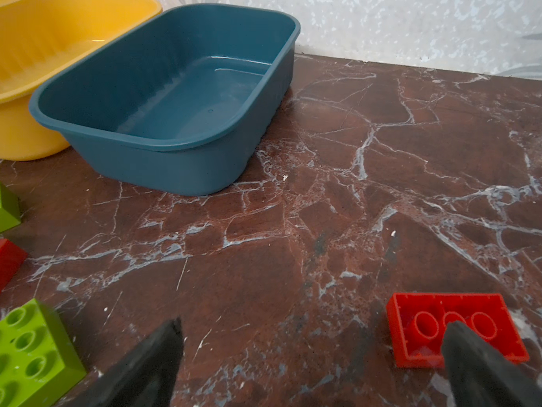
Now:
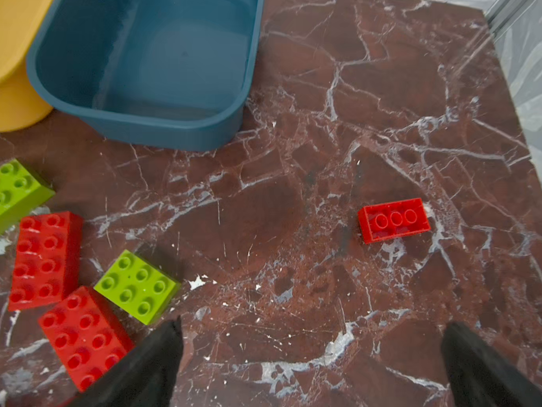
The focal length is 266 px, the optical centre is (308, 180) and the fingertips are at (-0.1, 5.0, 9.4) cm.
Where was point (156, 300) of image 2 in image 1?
[20, 390]
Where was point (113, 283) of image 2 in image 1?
out of view
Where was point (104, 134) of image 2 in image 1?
[94, 166]
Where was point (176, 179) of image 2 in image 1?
[149, 225]
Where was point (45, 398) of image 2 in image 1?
out of view
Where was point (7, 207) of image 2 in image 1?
out of view
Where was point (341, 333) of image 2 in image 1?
out of view
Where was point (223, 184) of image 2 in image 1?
[202, 238]
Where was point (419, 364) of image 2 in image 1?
out of view
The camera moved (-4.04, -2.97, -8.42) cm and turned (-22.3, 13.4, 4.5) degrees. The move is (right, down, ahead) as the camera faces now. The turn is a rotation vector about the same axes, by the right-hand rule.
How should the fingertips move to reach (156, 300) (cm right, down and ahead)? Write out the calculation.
Match in image 1: (20, 390)
Lens distortion: small
With the camera's turn undone = (20, 390) rotated by (22.3, -13.4, -4.5) degrees = (-38, 314)
Disparity in x = -38 − 156 = -194 px
Pixels from centre = -38 − 308 = -346 px
Depth = (focal length × move right − pixels from centre × move ahead) / disparity = (266 × (-4.04) − (-346) × (-8.42)) / (-194) = (-1074.64 − 2913.32) / (-194) = -3987.96 / (-194) = 20.6 cm
Right of the camera ≈ -11.8 cm
Down from the camera ≈ 8.6 cm
From the fingertips = (right, down, depth) − fingertips = (-11.8, 8.6, 20.6) − (-0.1, 5.0, 9.4) = (-11.7, 3.6, 11.2) cm
Between the fingers? no
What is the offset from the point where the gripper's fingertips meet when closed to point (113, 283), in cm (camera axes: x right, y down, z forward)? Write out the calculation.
Match in image 1: out of view, so can't triangulate
Estimated depth ≈ 20.0 cm
Right of the camera ≈ -14.7 cm
Down from the camera ≈ 7.2 cm
From the fingertips = (right, down, depth) − fingertips = (-14.7, 7.2, 20.0) − (-0.1, 5.0, 9.4) = (-14.6, 2.2, 10.6) cm
Between the fingers? no
